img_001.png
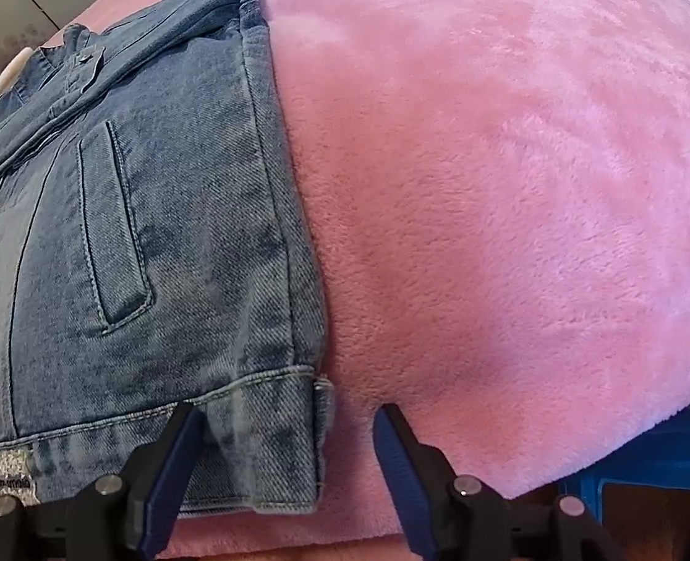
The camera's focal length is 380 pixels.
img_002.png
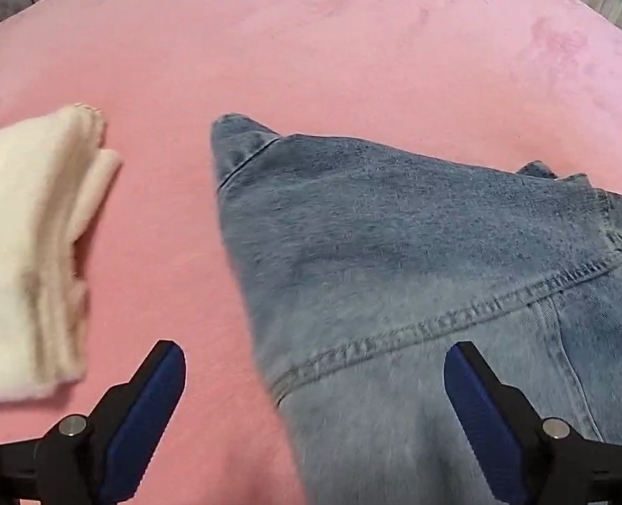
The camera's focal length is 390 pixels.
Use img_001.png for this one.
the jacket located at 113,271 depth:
12.6 centimeters
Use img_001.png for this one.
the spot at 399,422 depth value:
9.3 centimeters
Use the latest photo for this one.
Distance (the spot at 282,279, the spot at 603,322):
21.3 centimeters
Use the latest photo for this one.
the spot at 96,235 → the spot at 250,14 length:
38.2 centimeters
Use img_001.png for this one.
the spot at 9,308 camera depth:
13.6 centimeters
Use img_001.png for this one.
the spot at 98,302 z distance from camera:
12.3 centimeters
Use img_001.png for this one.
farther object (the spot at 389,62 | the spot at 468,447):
The spot at 389,62
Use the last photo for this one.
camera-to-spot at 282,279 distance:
23.3 centimeters
